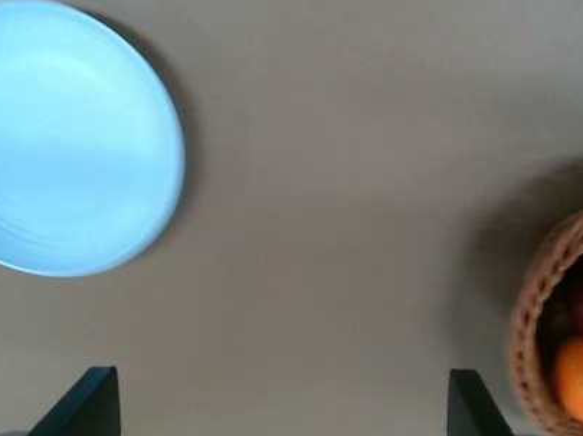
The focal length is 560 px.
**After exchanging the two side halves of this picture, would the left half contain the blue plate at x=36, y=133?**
no

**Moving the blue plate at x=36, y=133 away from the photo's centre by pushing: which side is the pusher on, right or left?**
right

